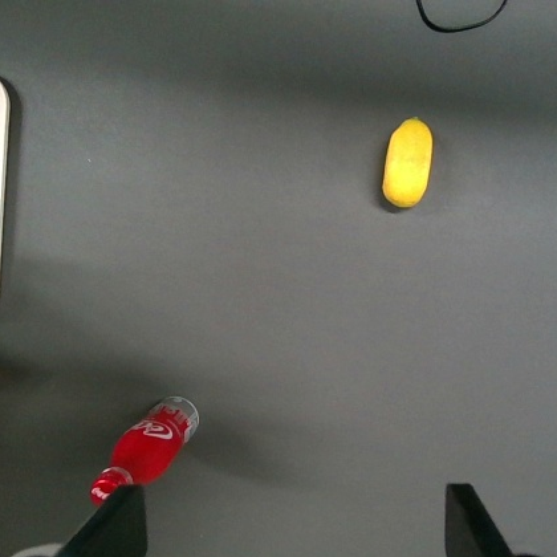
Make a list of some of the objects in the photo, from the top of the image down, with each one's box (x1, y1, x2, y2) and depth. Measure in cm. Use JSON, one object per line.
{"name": "yellow fruit", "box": [382, 118, 432, 208], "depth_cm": 50.8}
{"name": "red soda bottle", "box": [90, 397, 199, 505], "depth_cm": 46.1}

